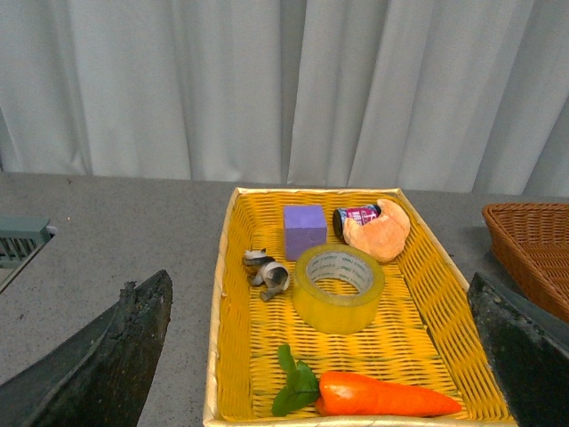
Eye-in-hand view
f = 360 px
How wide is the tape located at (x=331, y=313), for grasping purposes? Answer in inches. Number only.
4.1
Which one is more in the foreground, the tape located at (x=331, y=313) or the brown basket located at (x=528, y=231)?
tape
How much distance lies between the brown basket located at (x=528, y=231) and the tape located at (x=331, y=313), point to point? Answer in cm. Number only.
40.3
